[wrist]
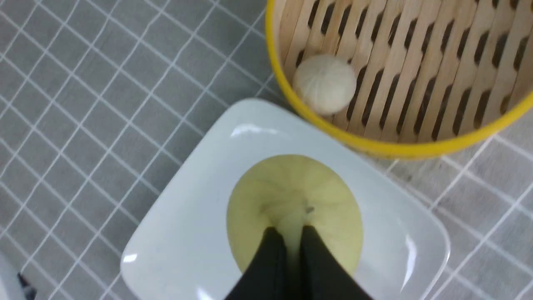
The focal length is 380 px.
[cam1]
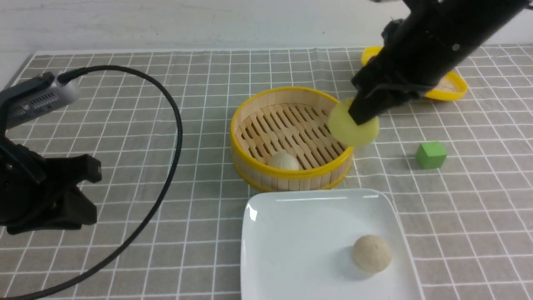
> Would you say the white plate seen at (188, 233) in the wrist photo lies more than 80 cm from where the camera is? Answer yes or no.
no
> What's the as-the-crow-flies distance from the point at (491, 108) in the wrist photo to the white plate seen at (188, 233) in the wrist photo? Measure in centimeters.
about 30 cm
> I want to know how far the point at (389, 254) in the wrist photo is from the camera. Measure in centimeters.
about 33 cm
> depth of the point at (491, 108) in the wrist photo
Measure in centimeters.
about 30 cm
